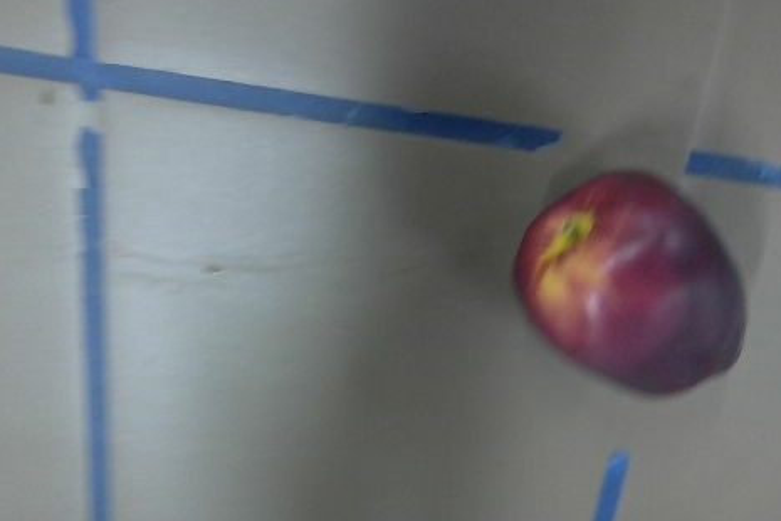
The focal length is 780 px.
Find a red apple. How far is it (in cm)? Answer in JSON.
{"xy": [627, 279], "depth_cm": 28.2}
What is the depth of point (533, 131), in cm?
30.8
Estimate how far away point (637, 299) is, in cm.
28.3
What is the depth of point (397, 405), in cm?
35.3
